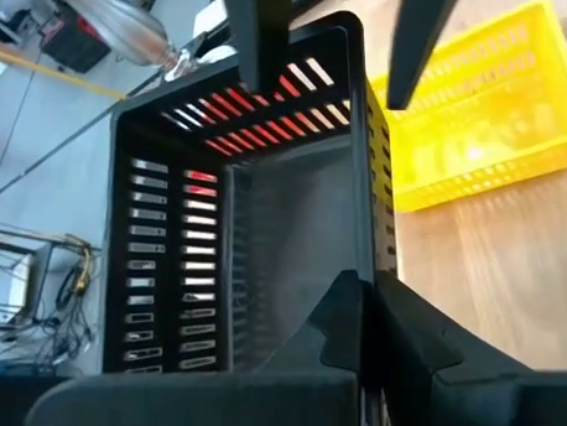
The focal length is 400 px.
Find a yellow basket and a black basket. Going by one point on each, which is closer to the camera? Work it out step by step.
Yellow basket: pixel (492, 129), depth ≈ 31.0 cm
Black basket: pixel (251, 212), depth ≈ 17.4 cm
Comparison: 17.4 < 31.0
Closer to the camera: black basket
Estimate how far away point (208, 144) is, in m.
0.166
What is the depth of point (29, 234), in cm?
279.4
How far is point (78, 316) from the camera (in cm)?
227.5
